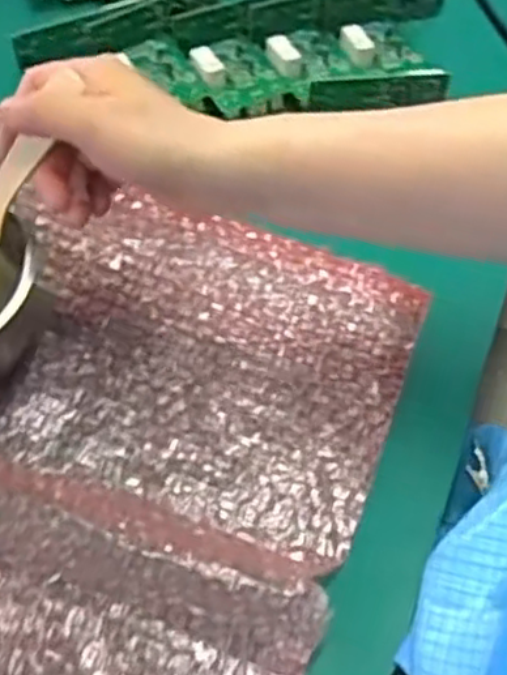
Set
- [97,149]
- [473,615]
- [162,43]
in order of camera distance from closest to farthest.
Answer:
[473,615] < [97,149] < [162,43]

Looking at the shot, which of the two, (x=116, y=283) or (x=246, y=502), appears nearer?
(x=246, y=502)

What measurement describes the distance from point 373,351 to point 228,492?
0.397 feet

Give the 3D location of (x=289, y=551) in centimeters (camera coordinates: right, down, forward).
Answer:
(1.8, 10.8, 43.9)

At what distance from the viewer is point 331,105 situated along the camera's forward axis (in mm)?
576

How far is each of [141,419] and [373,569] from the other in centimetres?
14.4

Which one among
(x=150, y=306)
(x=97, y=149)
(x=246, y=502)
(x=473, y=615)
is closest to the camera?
(x=473, y=615)

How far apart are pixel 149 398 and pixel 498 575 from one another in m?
0.213

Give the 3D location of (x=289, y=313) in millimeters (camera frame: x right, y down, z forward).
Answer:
(21, -14, 511)

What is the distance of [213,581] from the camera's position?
41.0cm

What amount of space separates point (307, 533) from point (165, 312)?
0.152 m

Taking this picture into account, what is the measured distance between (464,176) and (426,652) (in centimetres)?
20.2

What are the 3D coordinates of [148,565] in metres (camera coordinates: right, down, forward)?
(-0.051, 0.109, 0.412)

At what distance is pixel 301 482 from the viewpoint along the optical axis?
460 millimetres

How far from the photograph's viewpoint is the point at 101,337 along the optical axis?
48.8 centimetres

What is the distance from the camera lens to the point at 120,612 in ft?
1.358

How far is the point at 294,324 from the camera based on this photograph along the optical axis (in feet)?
1.664

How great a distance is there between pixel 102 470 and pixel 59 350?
76 mm

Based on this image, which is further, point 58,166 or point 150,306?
point 150,306

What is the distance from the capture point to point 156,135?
1.266ft

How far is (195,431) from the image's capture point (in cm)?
46.7

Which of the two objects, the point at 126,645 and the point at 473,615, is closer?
the point at 473,615

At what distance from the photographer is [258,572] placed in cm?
41.5
